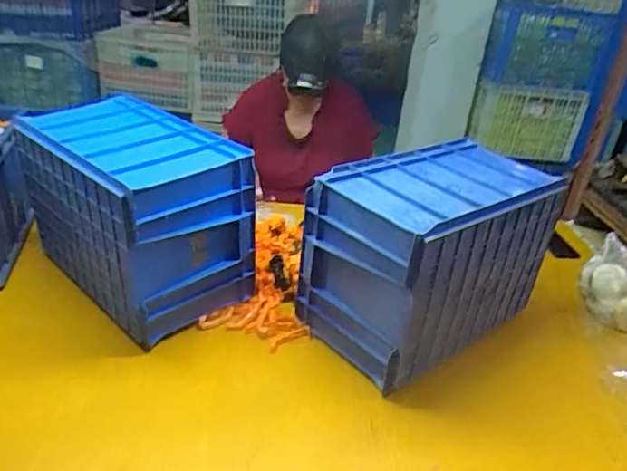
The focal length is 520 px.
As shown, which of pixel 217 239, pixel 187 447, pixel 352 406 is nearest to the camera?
pixel 187 447

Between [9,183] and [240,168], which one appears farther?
[9,183]

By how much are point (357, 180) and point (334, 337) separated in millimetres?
311

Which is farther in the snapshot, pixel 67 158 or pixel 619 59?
pixel 619 59

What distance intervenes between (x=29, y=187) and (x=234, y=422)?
2.459 ft

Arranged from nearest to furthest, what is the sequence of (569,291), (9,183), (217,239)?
(217,239), (9,183), (569,291)

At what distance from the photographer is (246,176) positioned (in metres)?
1.015

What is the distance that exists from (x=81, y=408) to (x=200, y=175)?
464 mm

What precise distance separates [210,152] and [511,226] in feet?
1.933

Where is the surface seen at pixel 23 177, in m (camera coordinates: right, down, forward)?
(-0.669, -0.133, 1.195)

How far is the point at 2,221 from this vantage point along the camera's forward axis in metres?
1.184

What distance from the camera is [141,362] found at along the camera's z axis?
0.979 metres

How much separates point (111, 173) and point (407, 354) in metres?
0.611

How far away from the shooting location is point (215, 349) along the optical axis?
3.317 ft

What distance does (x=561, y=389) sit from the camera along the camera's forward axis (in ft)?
3.235

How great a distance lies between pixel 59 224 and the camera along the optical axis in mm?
1114

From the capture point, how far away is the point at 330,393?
0.933 m

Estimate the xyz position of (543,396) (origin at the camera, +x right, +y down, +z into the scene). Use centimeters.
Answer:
(42.1, 29.5, 95.0)

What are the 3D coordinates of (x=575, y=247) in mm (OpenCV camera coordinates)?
(756, 35, 1493)

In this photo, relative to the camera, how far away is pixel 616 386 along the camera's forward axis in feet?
3.355

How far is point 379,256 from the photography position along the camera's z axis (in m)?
0.894

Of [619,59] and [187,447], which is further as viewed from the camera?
[619,59]

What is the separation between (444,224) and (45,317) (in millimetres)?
867
